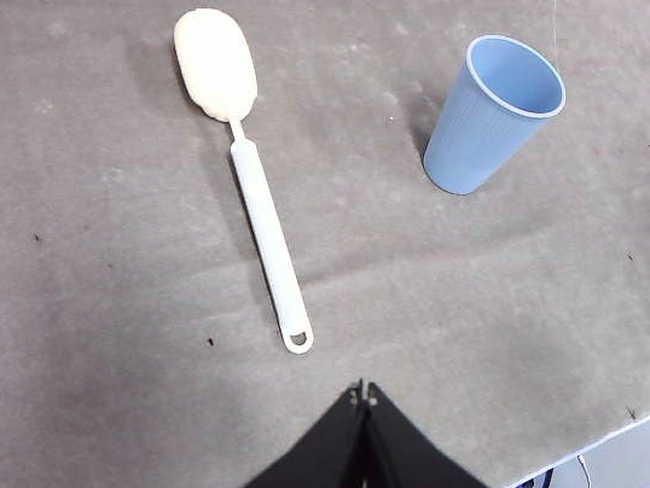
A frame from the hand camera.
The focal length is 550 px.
Q1. Sorting the cup and the handle by pixel x in ascending order, which comes first, the handle or the cup?
A1. The handle.

Q2. After spinning the image half a turn, is the cup on the left-hand side?
A2. Yes.

